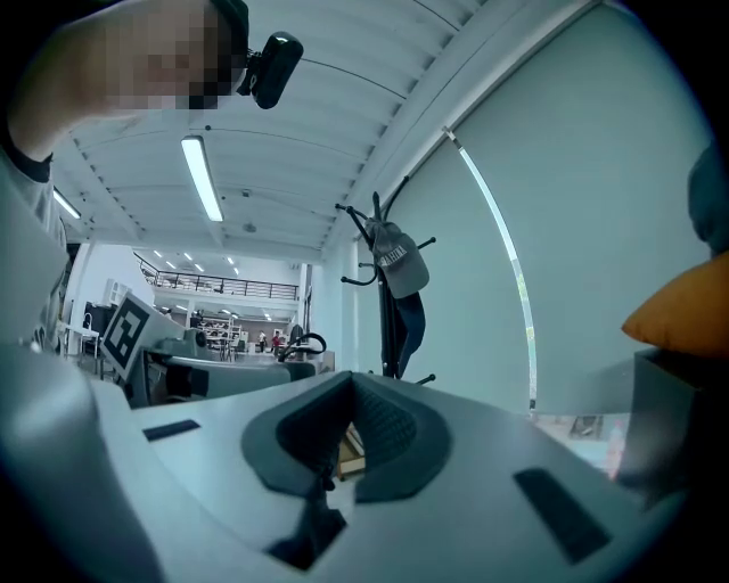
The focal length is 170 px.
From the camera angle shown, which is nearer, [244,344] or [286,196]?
[286,196]

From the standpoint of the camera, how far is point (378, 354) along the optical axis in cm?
164.7

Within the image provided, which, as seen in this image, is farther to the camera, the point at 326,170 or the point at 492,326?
the point at 326,170

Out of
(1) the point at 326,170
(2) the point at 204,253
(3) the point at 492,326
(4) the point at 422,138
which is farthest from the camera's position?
(2) the point at 204,253

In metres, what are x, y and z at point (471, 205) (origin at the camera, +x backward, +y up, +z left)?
(-0.861, 0.512, -0.682)

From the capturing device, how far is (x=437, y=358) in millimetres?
1007

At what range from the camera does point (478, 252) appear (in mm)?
824

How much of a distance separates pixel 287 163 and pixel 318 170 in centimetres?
34.4

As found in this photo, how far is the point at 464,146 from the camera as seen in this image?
0.855m

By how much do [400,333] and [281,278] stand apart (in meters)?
3.378

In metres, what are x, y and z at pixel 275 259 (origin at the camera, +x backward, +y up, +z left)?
(-2.957, 0.580, 1.517)

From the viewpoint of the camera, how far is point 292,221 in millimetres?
2464

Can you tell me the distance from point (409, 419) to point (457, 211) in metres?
1.225

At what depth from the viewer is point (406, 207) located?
1446 millimetres

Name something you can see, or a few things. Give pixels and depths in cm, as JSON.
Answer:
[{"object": "black coat rack", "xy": [392, 319], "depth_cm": 50.3}]

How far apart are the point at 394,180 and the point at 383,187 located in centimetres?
15.3

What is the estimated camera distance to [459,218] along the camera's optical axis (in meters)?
0.940

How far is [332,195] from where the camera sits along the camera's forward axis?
203.7 centimetres
